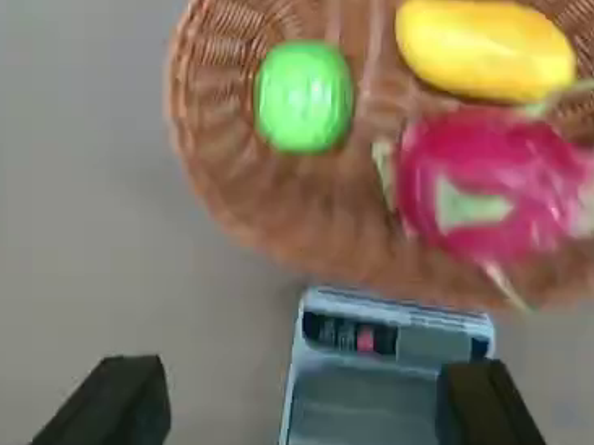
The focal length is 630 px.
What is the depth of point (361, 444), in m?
0.469
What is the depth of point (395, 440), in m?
0.468
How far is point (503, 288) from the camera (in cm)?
38.5
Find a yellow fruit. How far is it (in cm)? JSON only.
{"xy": [500, 51], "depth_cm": 39.1}
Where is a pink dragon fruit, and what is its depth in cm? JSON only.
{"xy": [490, 185], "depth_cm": 34.8}
